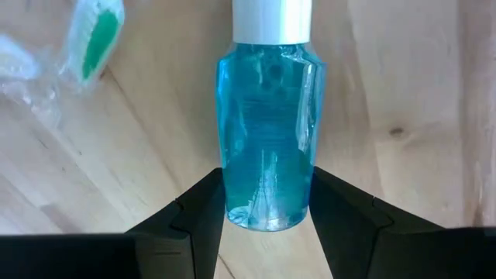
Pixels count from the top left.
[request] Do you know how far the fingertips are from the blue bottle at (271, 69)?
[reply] 51 millimetres.
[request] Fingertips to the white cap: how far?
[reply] 63 millimetres.
